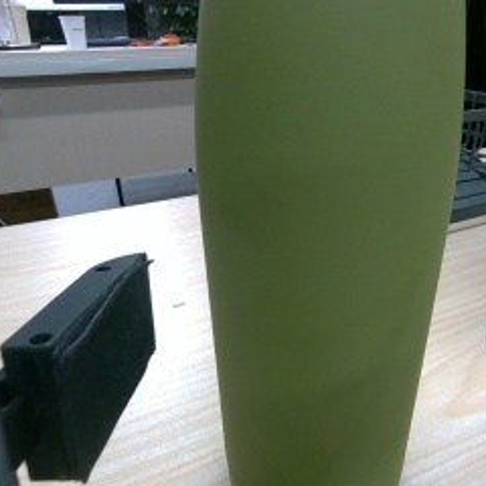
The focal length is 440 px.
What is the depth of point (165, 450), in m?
0.195
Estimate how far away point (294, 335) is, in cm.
11.1
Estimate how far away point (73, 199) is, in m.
2.232
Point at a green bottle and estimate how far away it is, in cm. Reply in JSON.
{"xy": [329, 233], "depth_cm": 9.8}
